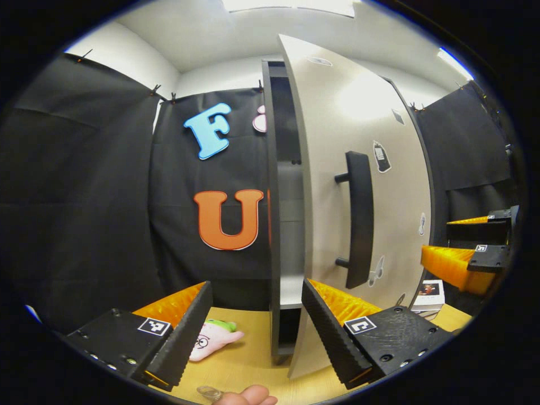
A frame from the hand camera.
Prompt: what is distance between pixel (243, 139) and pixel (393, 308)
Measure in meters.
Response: It comes to 0.817 meters.

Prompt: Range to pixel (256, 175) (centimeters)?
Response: I'd estimate 74.3 centimeters.

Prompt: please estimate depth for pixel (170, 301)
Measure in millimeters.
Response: It's roughly 95 millimeters from the lens.

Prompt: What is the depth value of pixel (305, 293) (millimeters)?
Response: I'd say 136 millimeters.

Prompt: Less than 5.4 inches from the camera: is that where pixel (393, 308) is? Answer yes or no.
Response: Yes

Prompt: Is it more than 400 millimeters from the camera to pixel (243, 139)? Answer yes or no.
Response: Yes

